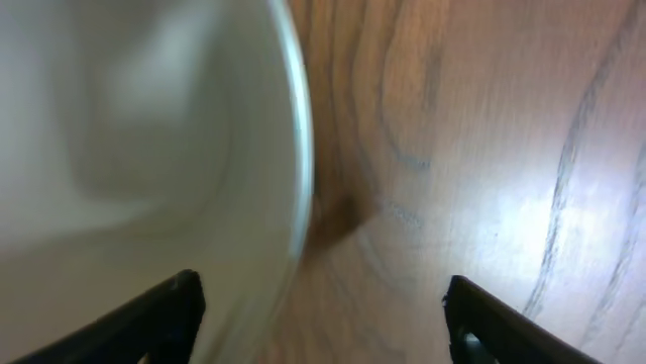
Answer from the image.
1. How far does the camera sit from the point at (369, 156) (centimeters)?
12.5 cm
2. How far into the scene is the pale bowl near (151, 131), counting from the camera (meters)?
0.125 m
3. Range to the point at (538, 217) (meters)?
0.125 m
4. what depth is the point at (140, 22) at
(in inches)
4.6 in
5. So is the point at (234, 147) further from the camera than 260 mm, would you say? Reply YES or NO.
NO
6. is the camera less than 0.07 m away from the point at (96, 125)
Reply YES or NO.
NO
